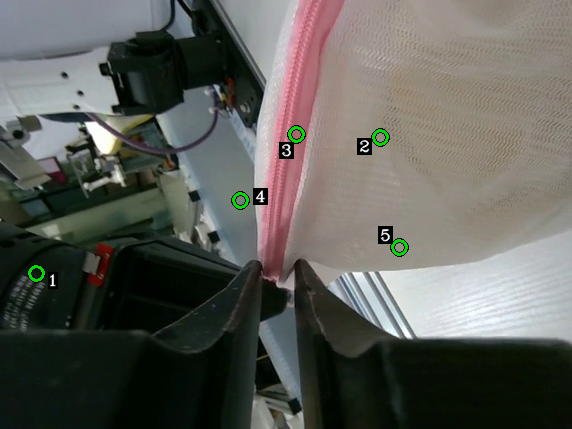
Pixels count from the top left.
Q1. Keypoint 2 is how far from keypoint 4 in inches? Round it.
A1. 20

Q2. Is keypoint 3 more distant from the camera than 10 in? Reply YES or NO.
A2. NO

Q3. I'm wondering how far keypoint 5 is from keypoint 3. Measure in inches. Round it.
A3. 3

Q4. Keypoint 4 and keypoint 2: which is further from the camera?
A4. keypoint 4

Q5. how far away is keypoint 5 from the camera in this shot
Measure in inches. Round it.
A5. 7

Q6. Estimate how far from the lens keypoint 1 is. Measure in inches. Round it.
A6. 7

